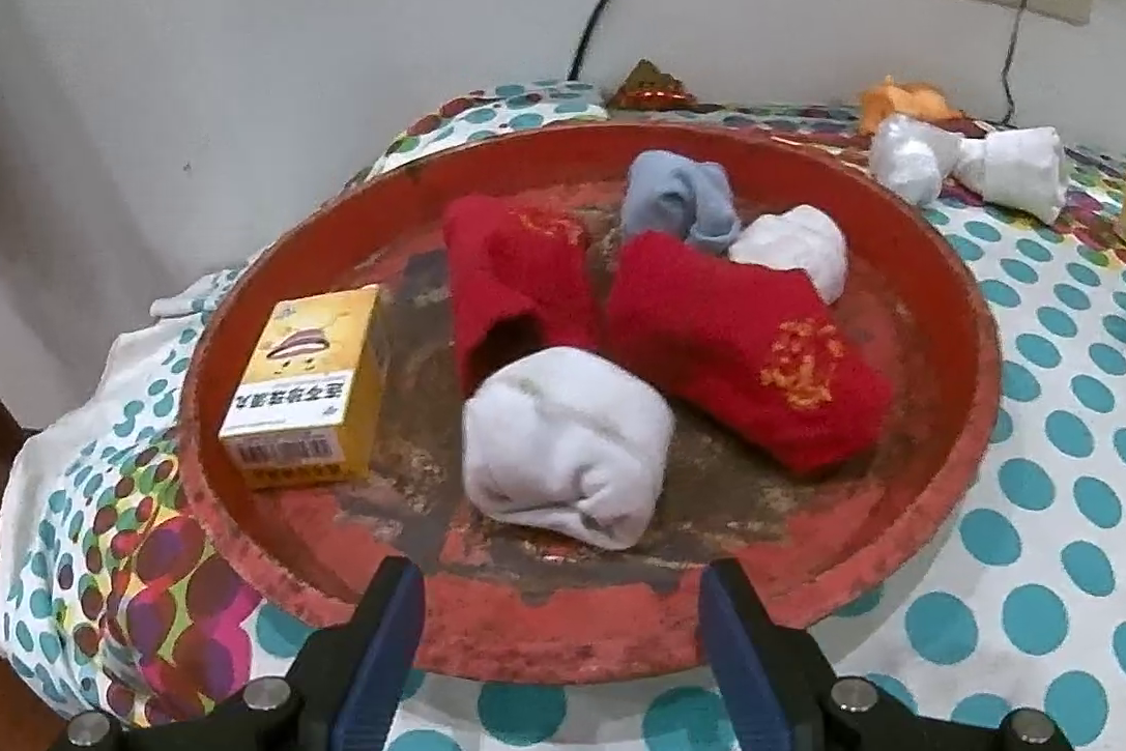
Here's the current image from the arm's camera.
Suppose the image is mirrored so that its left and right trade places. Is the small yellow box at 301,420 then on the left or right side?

right

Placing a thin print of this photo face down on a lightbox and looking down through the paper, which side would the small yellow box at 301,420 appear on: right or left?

right

